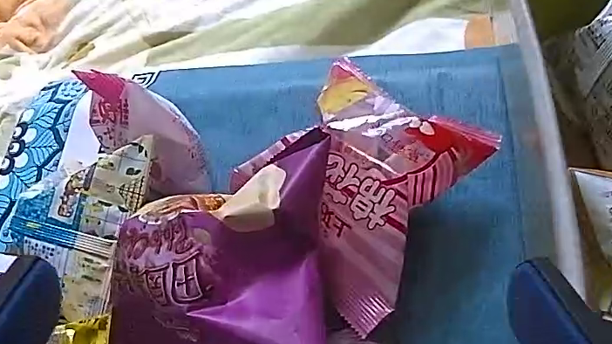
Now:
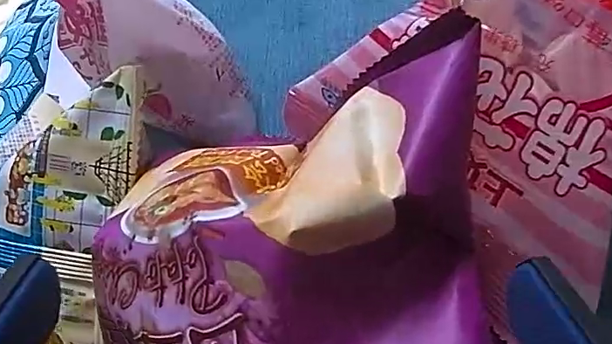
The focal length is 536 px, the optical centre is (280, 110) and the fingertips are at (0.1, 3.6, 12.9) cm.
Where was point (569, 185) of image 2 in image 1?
[375, 223]
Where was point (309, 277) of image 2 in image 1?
[232, 241]
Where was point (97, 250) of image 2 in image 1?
[122, 231]
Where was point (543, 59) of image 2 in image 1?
[365, 157]
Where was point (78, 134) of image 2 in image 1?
[113, 169]
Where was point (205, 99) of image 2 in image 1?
[183, 170]
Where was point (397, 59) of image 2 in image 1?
[289, 151]
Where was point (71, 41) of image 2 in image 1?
[99, 121]
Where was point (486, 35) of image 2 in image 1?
[336, 142]
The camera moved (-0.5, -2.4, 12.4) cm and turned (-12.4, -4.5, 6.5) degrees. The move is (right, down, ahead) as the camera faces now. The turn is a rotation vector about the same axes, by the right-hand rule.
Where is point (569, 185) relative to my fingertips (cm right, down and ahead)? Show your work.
In image 1: (375, 223)
Lens distortion: too large to triangulate
Depth by eye ≈ 11.5 cm
Right of the camera ≈ 7.0 cm
Down from the camera ≈ 1.8 cm
From the fingertips = (right, down, depth) − fingertips = (7.0, 1.8, 11.5) − (0.1, 3.6, 12.9) = (6.9, -1.8, -1.4) cm
Between the fingers? no
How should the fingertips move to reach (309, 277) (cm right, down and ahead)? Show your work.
In image 1: (232, 241)
Lens distortion: small
With the camera's turn undone = (232, 241) rotated by (12.4, 4.5, -6.5) degrees = (283, 125)
Parallax in y = 125 − 277 = -152 px
Pixels from centre = 125 − 110 = 15 px
Depth = (focal length × move down − pixels from centre × move ahead) ÷ parallax = (536 × (-2.4) − 15 × 12.4) ÷ (-152) = (-1286.4 − 186) ÷ (-152) = -1472.4 ÷ (-152) = 9.7 cm
Right of the camera = (x − centre x) × depth ÷ focal length = (309 − 280) × 9.7 ÷ 536 = 0.5 cm
Down from the camera = (y − centre y) × depth ÷ focal length = (277 − 110) × 9.7 ÷ 536 = 3.0 cm
From the fingertips = (right, down, depth) − fingertips = (0.5, 3.0, 9.7) − (0.1, 3.6, 12.9) = (0.4, -0.6, -3.2) cm
Between the fingers? maybe
